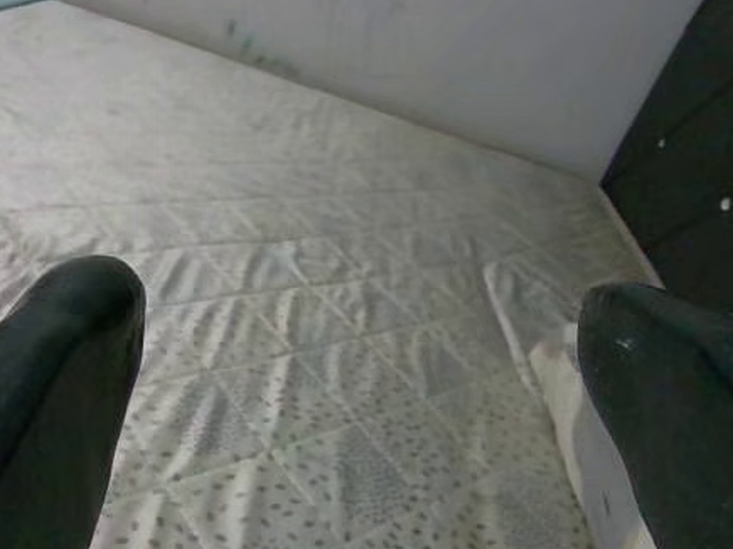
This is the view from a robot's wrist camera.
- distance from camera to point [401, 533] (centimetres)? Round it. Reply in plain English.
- The range from the camera to point [401, 533] is 55 centimetres.
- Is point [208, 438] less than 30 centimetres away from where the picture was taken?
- No
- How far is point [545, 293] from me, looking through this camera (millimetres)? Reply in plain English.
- The camera sees point [545, 293] at a depth of 967 millimetres.
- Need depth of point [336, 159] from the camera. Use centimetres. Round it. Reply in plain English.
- From where the picture was taken, point [336, 159] is about 110 centimetres away.
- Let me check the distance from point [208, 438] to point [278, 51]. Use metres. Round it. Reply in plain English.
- Straight-line distance, point [208, 438] to point [278, 51]: 0.99 metres.
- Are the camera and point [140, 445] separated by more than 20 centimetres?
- Yes
